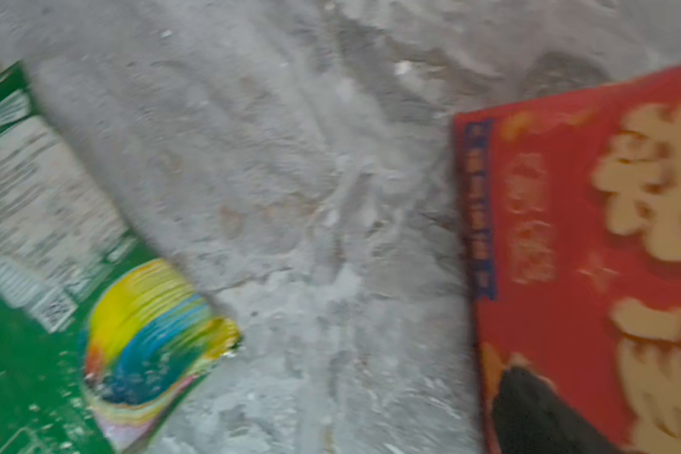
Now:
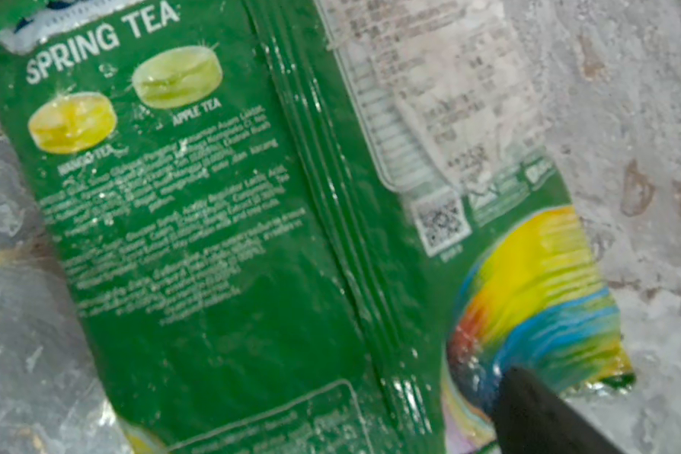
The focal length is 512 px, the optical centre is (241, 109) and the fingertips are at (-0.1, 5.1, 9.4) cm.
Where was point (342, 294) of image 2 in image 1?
[7, 379]
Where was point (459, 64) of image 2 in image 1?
[46, 217]
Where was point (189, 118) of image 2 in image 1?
out of view
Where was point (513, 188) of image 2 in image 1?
[101, 269]
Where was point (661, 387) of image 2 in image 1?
[293, 331]
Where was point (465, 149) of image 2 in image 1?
[58, 264]
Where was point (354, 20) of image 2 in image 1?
out of view
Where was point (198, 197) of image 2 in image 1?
out of view
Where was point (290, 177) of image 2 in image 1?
out of view
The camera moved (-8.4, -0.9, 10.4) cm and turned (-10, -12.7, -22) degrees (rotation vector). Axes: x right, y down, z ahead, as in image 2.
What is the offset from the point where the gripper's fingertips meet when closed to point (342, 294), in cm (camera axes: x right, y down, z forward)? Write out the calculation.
Same point in image 1: (7, 379)
Lens distortion: small
Without the rotation = (7, 379) rotated by (10, 12.7, 22) degrees = (85, 188)
Disparity in x = 85 - 342 = -257 px
Pixels from centre = 85 - 241 = -156 px
Depth = (focal length * move right - pixels from centre * move ahead) / disparity = (512 * (-8.4) - (-156) * 10.4) / (-257) = (-4300.8 - (-1622.4)) / (-257) = -2678.4 / (-257) = 10.4 cm
Right of the camera ~ 2.1 cm
Down from the camera ~ 3.5 cm
Offset = (right, down, depth) - fingertips = (2.1, 3.5, 10.4) - (-0.1, 5.1, 9.4) = (2.2, -1.6, 1.0) cm
Between the fingers? no
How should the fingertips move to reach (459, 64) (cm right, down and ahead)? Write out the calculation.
Same point in image 1: (46, 217)
Lens distortion: small
Without the rotation = (46, 217) rotated by (10, 12.7, 22) degrees = (159, 70)
Disparity in x = 159 - 459 = -300 px
Pixels from centre = 159 - 241 = -82 px
Depth = (focal length * move right - pixels from centre * move ahead) / disparity = (512 * (-8.4) - (-82) * 10.4) / (-300) = (-4300.8 - (-852.8)) / (-300) = -3448 / (-300) = 11.5 cm
Right of the camera = (x - centre x) * depth / focal length = (459 - 241) * 11.5 / 512 = 4.9 cm
Down from the camera = (y - centre y) * depth / focal length = (64 - 109) * 11.5 / 512 = -1.0 cm
Offset = (right, down, depth) - fingertips = (4.9, -1.0, 11.5) - (-0.1, 5.1, 9.4) = (5.0, -6.1, 2.1) cm
Between the fingers? no
